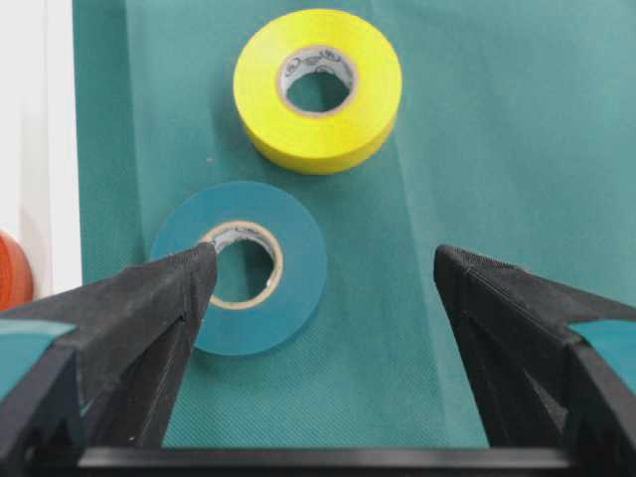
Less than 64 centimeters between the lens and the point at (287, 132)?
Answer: Yes
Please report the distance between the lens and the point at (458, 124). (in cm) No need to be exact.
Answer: 29 centimeters
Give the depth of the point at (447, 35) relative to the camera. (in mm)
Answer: 305 millimeters
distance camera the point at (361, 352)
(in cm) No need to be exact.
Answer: 26 centimeters
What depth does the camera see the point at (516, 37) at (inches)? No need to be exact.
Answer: 12 inches
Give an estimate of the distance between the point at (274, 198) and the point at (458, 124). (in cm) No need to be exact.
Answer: 9 centimeters
